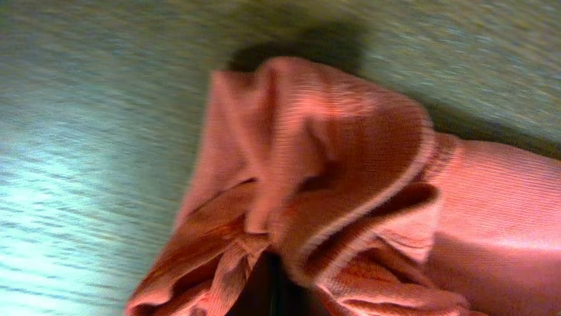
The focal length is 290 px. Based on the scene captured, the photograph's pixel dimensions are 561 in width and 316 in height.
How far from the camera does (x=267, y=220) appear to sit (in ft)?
0.291

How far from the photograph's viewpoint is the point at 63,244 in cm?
10.2

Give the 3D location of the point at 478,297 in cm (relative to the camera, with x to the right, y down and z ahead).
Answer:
(8.1, 5.7, 11.5)

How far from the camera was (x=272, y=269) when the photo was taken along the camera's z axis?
74mm

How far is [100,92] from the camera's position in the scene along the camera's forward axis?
79 mm

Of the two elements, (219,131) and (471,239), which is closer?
(219,131)

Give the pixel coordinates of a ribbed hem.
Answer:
[351, 202]

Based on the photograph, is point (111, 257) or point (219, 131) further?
point (111, 257)

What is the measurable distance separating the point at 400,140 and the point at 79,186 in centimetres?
10.1

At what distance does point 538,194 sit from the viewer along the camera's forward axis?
93 millimetres

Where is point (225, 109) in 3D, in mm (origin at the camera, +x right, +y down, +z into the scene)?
(-15, -14, 80)

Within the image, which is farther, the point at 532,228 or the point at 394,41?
the point at 532,228

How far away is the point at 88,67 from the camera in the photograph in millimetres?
76

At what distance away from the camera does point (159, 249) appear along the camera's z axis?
0.346 feet

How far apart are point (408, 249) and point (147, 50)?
0.102 metres

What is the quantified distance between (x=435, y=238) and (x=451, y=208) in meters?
0.015

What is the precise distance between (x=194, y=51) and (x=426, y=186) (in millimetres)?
79

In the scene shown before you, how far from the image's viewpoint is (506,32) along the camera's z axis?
78 mm
